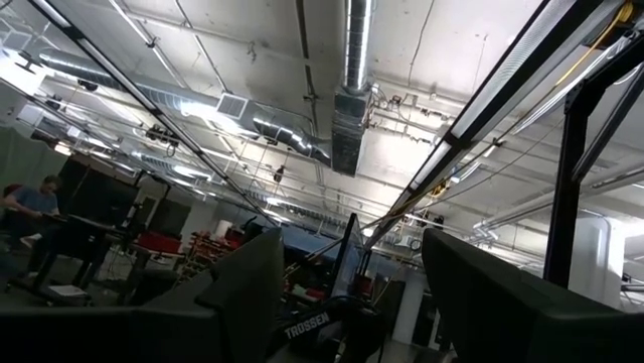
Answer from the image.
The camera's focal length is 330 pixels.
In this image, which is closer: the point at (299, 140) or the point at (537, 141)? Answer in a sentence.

That would be the point at (537, 141).

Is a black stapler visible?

no

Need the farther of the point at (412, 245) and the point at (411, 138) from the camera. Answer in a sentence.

The point at (412, 245) lies farther out.

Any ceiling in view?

yes

